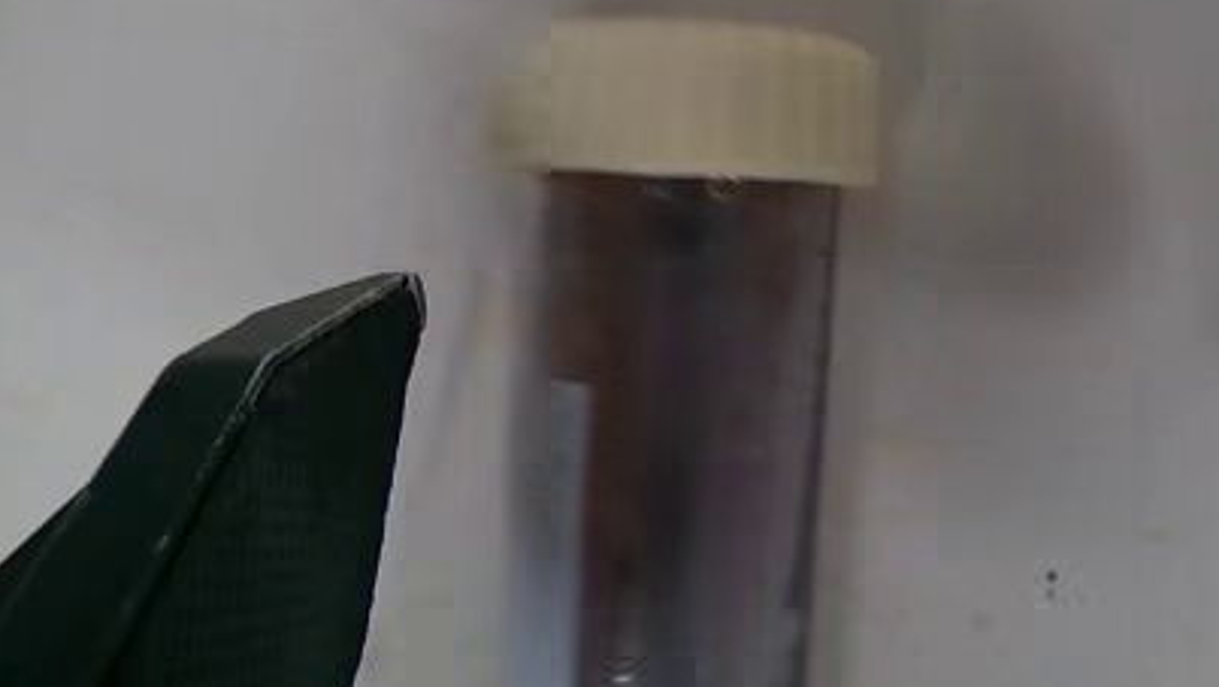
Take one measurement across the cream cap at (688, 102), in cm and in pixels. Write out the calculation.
Physical size ≈ 1.3 cm
Endpoints: (685, 176), (692, 19)
Size in pixels = √((692 − 685)² + (176 − 19)²) = 157 px
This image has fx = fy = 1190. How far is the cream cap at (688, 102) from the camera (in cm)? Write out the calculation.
Distance = focal length × physical size / size in pixels = 1190 × 1.3 / 157 = 9.9 cm
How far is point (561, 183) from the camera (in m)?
0.106
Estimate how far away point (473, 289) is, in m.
0.124
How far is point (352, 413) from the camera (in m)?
0.084
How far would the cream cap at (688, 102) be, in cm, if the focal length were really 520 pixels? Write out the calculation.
Distance = focal length × physical size / size in pixels = 520 × 1.3 / 157 = 4.3 cm
